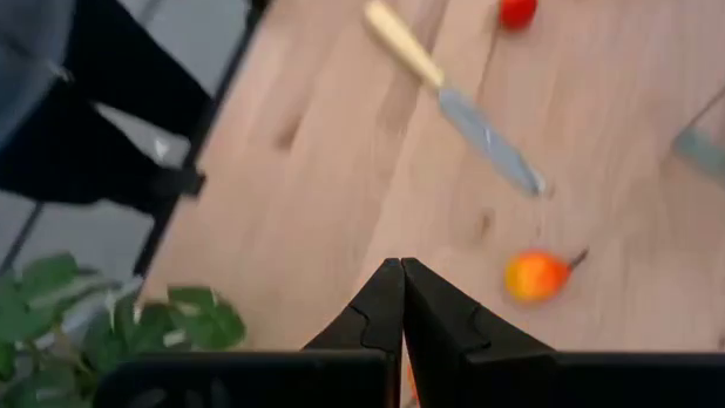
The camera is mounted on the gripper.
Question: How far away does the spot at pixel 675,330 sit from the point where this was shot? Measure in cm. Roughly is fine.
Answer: 20 centimetres, roughly.

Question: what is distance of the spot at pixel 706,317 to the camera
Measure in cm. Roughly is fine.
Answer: 20 centimetres from the camera.

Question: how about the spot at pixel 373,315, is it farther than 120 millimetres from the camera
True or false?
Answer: false

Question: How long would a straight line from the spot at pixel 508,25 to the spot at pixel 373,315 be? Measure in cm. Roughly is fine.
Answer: I get 28 centimetres.

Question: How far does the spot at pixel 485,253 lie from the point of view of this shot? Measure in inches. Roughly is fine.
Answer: It's about 9 inches away.

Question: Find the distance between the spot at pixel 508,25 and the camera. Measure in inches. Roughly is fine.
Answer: 11 inches from the camera.

